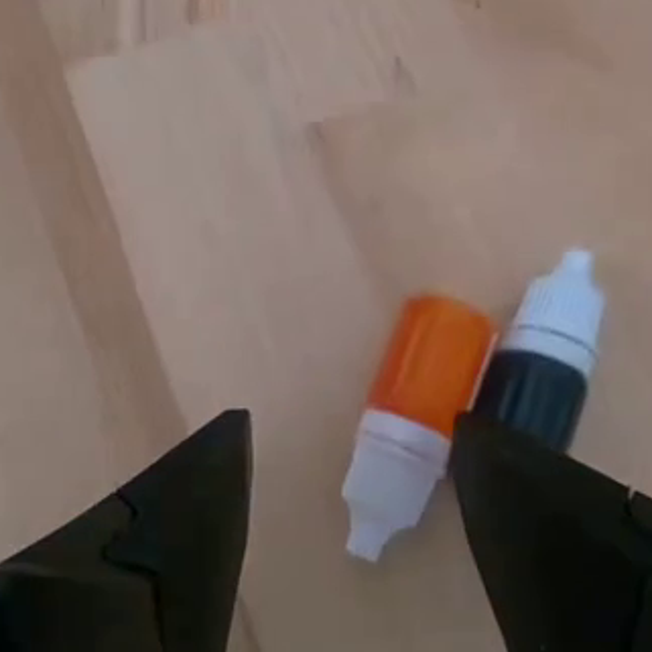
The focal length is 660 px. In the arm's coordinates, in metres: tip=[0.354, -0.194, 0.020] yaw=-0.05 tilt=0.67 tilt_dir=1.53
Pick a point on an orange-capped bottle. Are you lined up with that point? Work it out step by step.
Orange-capped bottle: at (411, 417)
Where the gripper would land if lowered straight down: (350, 459)
Gap right in the image: about 0.012 m
Gap up in the image: about 0.007 m
Image right, in the arm's axes = (cos(yaw), sin(yaw)) = (cos(-0.05), sin(-0.05)) = (0.999, -0.050)
Image up, in the arm's axes = (-sin(yaw), cos(yaw)) = (0.050, 0.999)
Move = gap right * image right + gap up * image up = 0.012 * (0.999, -0.050) + 0.007 * (0.050, 0.999) = (0.012, 0.006) m
Target = tip + move = (0.354, -0.194) + (0.012, 0.006) = (0.366, -0.188) m
Length of the move = sqrt(0.012^2 + 0.006^2) = 0.013 m
Lined up (within 0.02 m)? 0.013 < 0.02, so yes
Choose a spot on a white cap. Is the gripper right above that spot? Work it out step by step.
White cap: at (561, 309)
Where the gripper would land if lowered straight down: (350, 459)
Gap right in the image: about 0.041 m
Gap up in the image: about 0.027 m
Image right, in the arm's axes = (cos(yaw), sin(yaw)) = (cos(-0.05), sin(-0.05)) = (0.999, -0.050)
Image up, in the arm's axes = (-sin(yaw), cos(yaw)) = (0.050, 0.999)
Move = gap right * image right + gap up * image up = 0.041 * (0.999, -0.050) + 0.027 * (0.050, 0.999) = (0.042, 0.025) m
Target = tip + move = (0.354, -0.194) + (0.042, 0.025) = (0.396, -0.169) m
Length of the move = sqrt(0.042^2 + 0.025^2) = 0.049 m
Lined up (within 0.02 m)? 0.049 >= 0.02, so no
